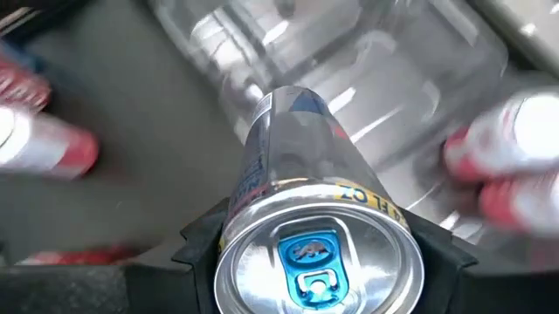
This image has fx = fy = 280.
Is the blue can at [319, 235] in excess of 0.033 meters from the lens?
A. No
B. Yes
B. Yes
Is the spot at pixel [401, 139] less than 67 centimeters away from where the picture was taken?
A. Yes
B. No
A. Yes
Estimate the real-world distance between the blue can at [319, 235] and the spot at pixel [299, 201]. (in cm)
1.2 centimeters
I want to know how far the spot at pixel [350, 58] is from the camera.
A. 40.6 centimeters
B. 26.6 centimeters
A. 40.6 centimeters
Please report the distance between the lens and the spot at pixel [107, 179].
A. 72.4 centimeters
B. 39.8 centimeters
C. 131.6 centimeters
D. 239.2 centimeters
B. 39.8 centimeters
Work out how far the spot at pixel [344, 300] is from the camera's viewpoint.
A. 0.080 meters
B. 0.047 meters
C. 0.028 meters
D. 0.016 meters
A. 0.080 meters
